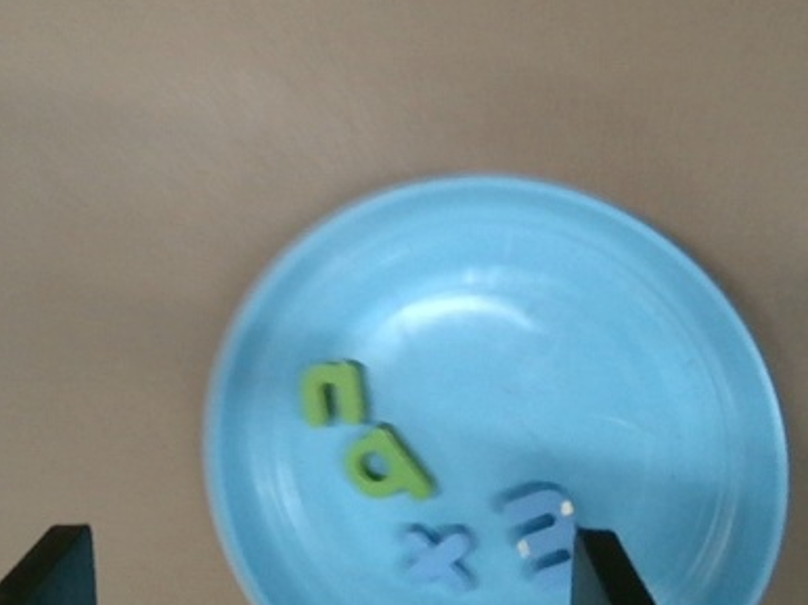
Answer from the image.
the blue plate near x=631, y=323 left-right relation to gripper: Right.
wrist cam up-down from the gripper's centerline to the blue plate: 3cm up.
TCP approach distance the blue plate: 12cm.
